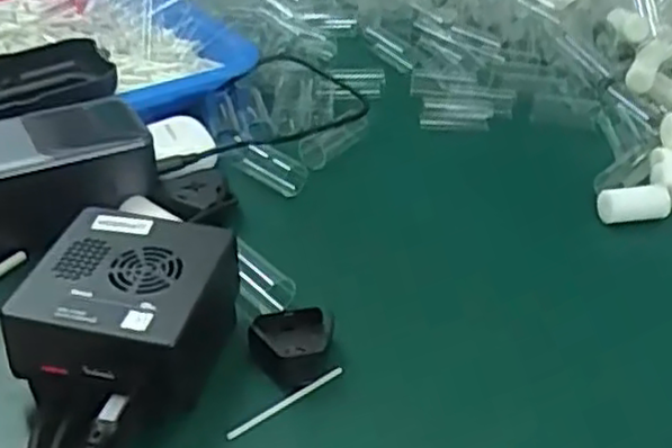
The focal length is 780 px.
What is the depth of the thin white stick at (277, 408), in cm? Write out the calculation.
Edge pixels: (226, 438), (341, 368)
True size ≈ 5.9 cm
Apparent size = √((341 - 226)² + (438 - 368)²) = 135 px
Depth = focal length × true size / apparent size = 780 × 5.9 / 135 = 34.1 cm
